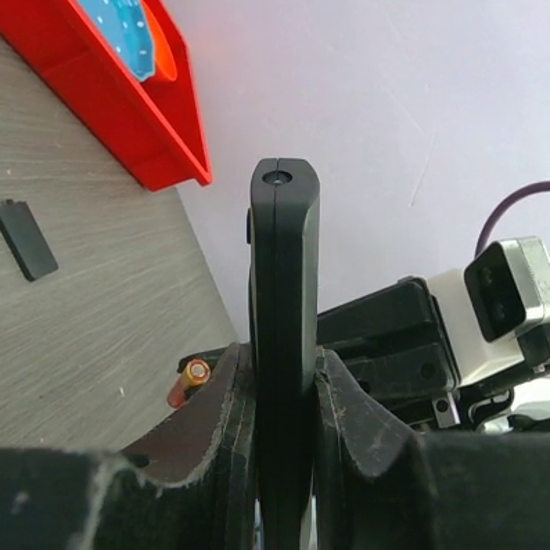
Query: Actual length of the small black rectangle at pixel (13, 218), please. I need it in inches. Round it.
Result: ~2 in
Query: how far away is the small black rectangle at pixel (13, 218) from the camera in this shot
I need it in inches. Round it.
Result: ~15 in
